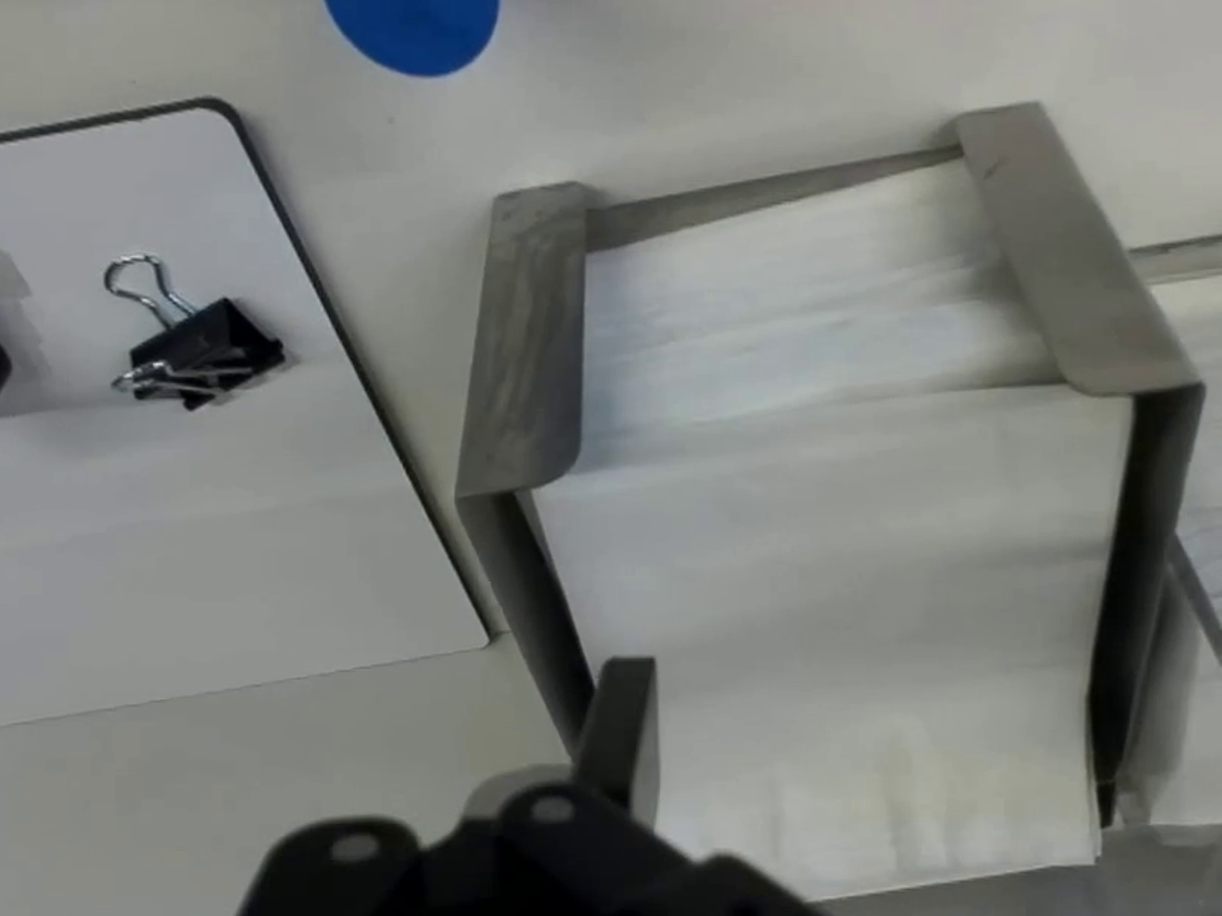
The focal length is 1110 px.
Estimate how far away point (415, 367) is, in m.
0.313
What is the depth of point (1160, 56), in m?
0.267
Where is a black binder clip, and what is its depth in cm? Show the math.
Position in the image: (209, 353)
Opposite edges: (144, 399), (200, 307)
Size in pixels = sqrt((200 - 144)**2 + (399 - 307)**2) = 108 px
Physical size ~ 2.8 cm
Distance = focal length * physical size / size in pixels = 1110 * 2.8 / 108 = 28.8 cm
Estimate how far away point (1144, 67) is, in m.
0.268
